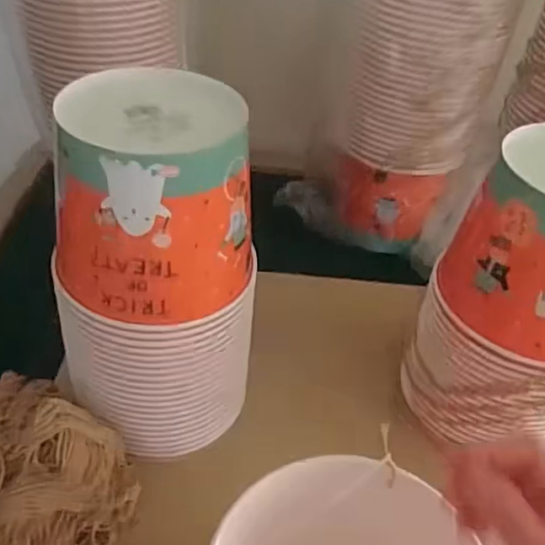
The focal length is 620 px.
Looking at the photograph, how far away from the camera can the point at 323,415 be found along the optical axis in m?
0.679

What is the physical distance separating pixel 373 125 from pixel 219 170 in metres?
0.340

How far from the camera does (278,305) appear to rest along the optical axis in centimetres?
65.5

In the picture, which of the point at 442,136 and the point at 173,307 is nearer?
the point at 173,307

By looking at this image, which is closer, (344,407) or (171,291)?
(171,291)

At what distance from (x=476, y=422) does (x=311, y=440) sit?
196 millimetres

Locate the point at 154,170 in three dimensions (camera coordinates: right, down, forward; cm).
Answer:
(-7.2, -6.2, 37.7)

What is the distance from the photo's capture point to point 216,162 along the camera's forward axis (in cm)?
40.1

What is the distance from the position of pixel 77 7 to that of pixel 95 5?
18 millimetres

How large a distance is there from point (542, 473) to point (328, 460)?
0.166 meters

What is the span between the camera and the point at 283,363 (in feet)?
2.177

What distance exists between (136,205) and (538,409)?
36.2cm

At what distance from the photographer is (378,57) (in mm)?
654

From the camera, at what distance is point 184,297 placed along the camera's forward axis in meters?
0.438

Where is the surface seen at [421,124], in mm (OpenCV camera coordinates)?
(163, -162, 679)

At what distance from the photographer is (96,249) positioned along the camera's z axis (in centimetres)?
41.3

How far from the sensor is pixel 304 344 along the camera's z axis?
670 mm

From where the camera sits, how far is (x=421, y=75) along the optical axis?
0.647 meters

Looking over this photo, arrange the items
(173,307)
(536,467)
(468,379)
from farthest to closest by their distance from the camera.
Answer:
(468,379), (173,307), (536,467)

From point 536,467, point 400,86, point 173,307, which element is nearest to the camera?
point 536,467

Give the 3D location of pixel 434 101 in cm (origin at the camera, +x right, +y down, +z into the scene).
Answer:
(17.3, -18.3, 66.2)

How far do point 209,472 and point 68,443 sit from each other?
0.183 m
